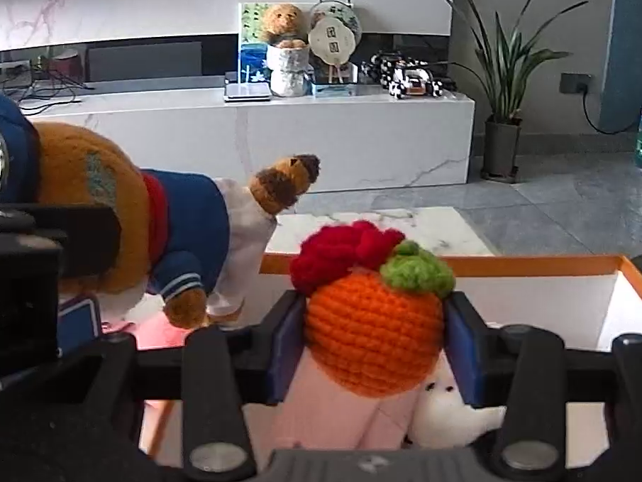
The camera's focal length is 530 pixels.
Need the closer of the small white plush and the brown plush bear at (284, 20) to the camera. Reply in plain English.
That would be the small white plush.
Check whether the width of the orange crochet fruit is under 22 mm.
no
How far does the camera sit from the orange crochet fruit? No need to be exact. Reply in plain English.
The orange crochet fruit sits about 115 mm away.
